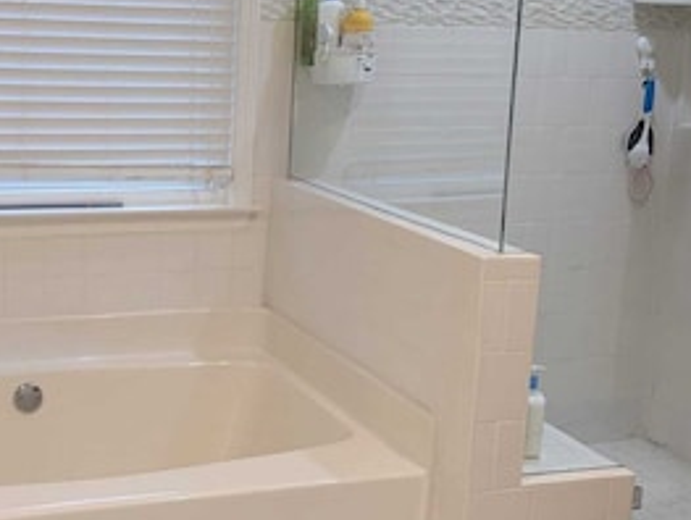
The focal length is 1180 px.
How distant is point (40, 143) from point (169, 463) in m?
0.98

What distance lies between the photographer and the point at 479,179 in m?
2.86

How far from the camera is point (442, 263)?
2.70 metres

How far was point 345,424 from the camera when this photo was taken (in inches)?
118

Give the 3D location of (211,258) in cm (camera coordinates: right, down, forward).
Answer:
(-40, 0, 349)

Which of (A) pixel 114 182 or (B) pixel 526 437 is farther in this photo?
(A) pixel 114 182

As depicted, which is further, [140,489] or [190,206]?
[190,206]

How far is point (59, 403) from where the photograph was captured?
3.20 metres

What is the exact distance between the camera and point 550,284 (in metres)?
3.27

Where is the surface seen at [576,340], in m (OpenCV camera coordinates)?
(0.63, 0.22, 3.40)

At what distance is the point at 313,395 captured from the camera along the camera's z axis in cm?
316

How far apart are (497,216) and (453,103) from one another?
0.44 metres

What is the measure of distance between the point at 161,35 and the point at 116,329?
86 centimetres

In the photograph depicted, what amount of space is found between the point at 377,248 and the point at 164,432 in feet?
2.86

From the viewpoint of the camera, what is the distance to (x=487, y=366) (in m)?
2.61

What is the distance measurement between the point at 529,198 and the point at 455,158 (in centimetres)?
40

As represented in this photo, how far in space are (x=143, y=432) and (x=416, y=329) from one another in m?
0.95

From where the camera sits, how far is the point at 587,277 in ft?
11.5

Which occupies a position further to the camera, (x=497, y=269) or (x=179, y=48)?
(x=179, y=48)

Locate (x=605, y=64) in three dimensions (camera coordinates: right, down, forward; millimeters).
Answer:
(746, -571, 3528)

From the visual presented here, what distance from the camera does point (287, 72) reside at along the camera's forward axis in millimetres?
3482
